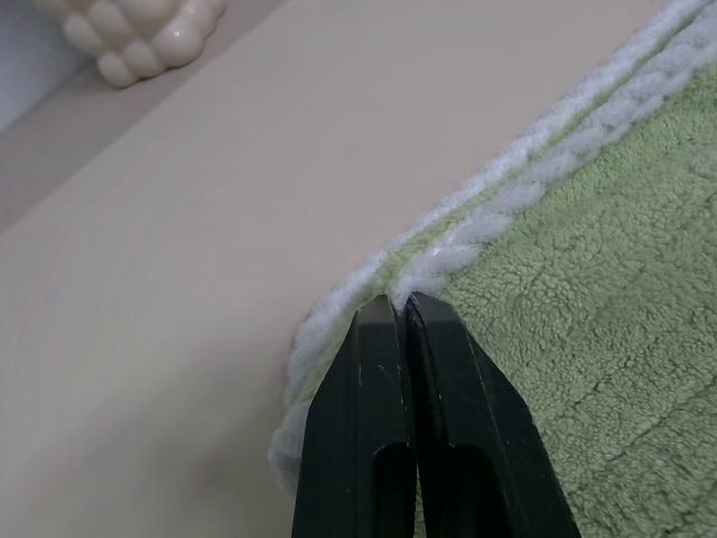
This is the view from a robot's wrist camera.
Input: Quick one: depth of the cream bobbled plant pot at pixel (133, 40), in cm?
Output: 27.9 cm
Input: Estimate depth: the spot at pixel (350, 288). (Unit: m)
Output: 0.106 m
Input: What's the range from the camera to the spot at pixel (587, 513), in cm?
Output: 7.5 cm
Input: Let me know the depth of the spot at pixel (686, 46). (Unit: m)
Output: 0.114 m
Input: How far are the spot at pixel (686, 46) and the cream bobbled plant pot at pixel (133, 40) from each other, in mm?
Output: 296 mm
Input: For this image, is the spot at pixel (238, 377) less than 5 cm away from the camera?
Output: no
